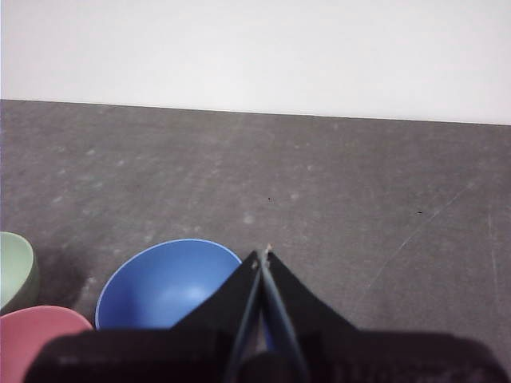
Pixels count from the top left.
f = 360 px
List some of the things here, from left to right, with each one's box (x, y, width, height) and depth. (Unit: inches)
1. pink bowl: [0, 306, 92, 77]; 13.9 in
2. light green bowl: [0, 231, 39, 83]; 16.9 in
3. blue bowl: [95, 239, 146, 91]; 16.3 in

